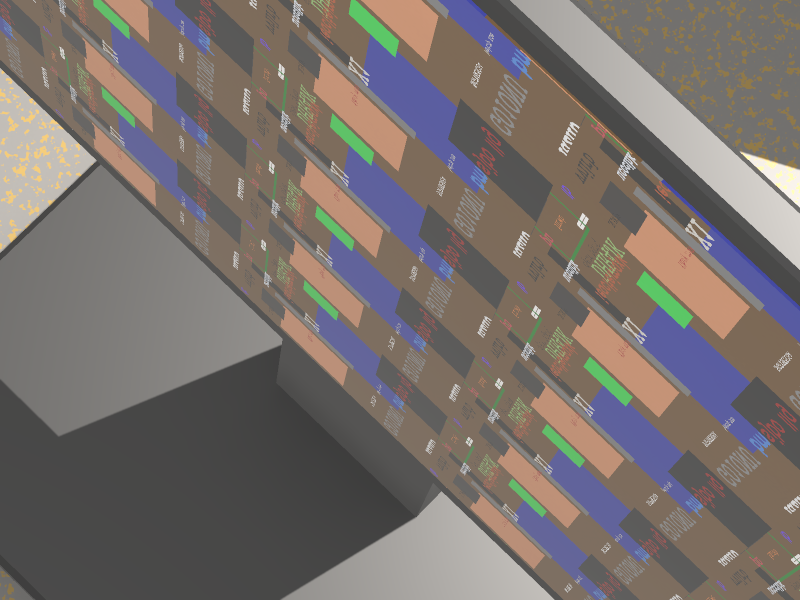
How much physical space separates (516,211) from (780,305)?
0.075 m

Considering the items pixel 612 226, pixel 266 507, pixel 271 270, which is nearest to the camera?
pixel 612 226

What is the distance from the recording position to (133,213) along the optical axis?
0.835 m

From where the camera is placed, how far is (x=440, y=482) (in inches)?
27.69

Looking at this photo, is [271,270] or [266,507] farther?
[266,507]

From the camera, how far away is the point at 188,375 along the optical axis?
82.5cm

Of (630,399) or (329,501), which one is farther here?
(329,501)

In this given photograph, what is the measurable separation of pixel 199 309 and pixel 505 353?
282 mm

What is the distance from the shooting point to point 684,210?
0.417 meters

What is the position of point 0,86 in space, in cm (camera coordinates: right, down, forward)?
(-11.6, -6.2, 85.1)

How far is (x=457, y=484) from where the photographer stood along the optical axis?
0.687m

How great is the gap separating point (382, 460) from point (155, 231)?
99 mm

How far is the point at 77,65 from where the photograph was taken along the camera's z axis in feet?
2.143

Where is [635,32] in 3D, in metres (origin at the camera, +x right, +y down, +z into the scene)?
(0.070, -0.080, 0.868)

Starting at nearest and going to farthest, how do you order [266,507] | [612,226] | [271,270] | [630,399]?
[612,226], [630,399], [271,270], [266,507]

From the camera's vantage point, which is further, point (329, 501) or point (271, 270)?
point (329, 501)

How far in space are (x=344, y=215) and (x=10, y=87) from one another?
0.301 m

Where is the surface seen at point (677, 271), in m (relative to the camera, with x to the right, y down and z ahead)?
(0.042, -0.004, 0.440)

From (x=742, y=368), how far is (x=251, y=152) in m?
0.166

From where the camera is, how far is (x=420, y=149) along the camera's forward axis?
49.6cm

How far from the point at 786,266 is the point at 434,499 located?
1.389 feet

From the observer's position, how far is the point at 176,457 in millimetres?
819

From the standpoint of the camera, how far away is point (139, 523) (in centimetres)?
81.4
